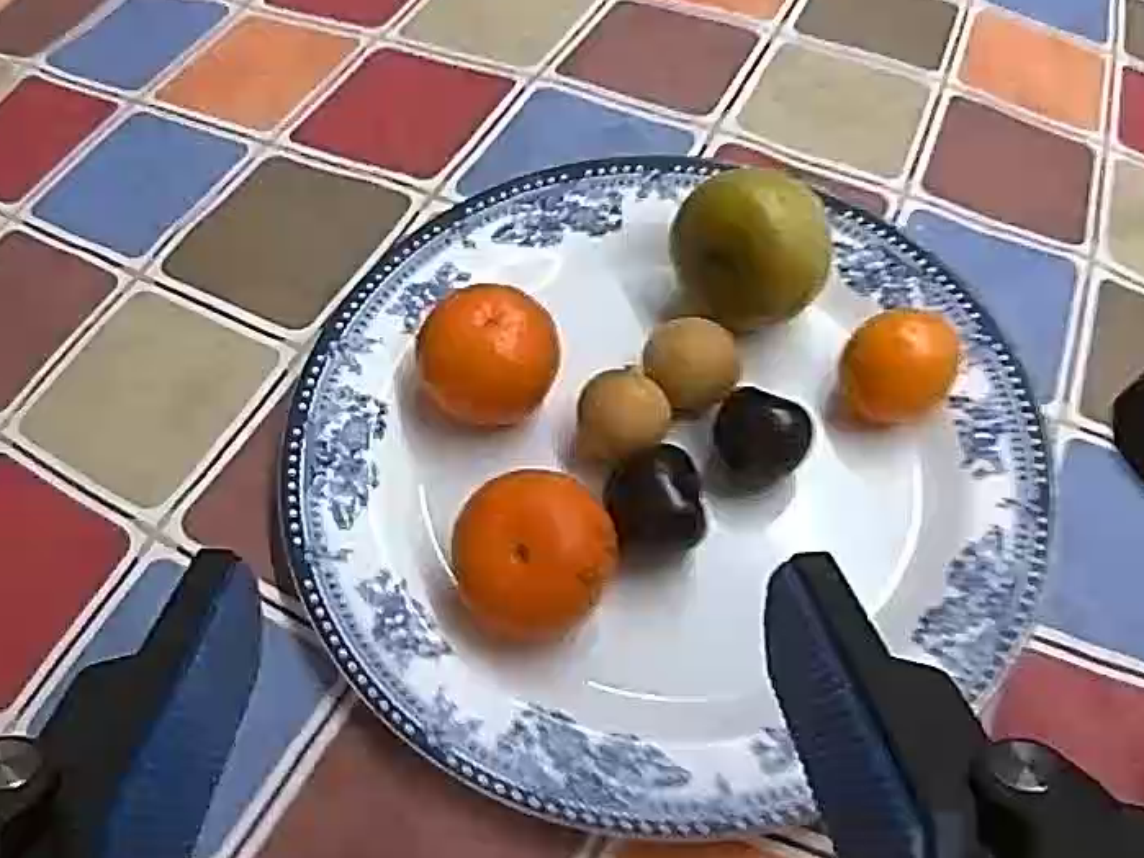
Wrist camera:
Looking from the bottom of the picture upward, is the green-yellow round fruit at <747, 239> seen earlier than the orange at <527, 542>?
no
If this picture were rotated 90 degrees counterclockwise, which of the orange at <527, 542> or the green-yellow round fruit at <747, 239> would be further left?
the green-yellow round fruit
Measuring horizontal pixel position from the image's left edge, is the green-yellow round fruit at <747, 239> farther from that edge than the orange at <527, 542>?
yes
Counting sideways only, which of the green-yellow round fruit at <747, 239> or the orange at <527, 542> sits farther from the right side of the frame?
the orange
